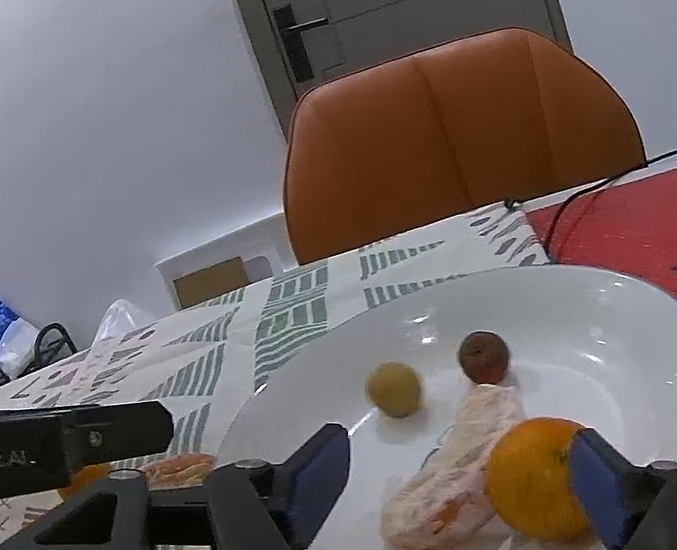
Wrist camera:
Of the pair the white plate @ <635, 321> and the whole orange @ <538, 477>, the one farther out is the white plate.
From where the picture was taken, pixel <483, 243> is about 42.9 cm away.
From the viewpoint of this photo, the dark red round fruit @ <483, 357> is 26.1 cm away.
The orange chair @ <463, 133> lies at a distance from the yellow-green round fruit @ <393, 389> of about 57.3 cm.
